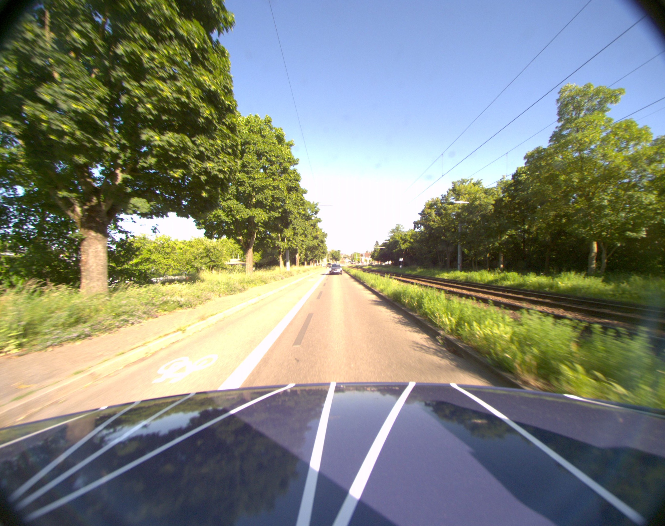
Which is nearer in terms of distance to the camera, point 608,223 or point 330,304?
point 330,304

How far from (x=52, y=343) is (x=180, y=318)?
9.57 ft

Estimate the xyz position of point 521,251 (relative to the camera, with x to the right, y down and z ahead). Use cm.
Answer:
(2468, -187, 3071)

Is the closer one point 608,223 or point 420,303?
point 420,303

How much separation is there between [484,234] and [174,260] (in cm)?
5429

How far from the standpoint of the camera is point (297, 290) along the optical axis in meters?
15.2

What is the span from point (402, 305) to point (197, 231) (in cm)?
1563

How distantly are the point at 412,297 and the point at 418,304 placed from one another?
0.88 m

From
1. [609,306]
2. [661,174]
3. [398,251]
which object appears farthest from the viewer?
[398,251]

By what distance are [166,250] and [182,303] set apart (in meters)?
48.5

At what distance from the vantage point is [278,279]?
69.4 ft

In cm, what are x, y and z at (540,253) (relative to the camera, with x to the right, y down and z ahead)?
(2799, -164, 3156)

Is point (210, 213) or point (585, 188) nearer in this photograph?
point (210, 213)

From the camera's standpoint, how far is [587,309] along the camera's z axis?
26.4 ft

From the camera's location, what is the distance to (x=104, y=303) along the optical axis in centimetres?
634

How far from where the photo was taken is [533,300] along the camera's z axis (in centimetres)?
1005

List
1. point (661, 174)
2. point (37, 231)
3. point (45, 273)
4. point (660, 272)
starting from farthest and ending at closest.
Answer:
point (660, 272), point (661, 174), point (37, 231), point (45, 273)

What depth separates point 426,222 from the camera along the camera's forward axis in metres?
38.5

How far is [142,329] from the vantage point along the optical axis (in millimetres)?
5946

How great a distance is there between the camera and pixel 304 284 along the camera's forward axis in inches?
744

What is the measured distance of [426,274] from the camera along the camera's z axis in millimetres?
25243

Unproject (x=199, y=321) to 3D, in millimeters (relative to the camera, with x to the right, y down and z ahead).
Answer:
(-3739, 1554, 6480)

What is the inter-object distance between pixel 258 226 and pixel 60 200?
11.8 meters
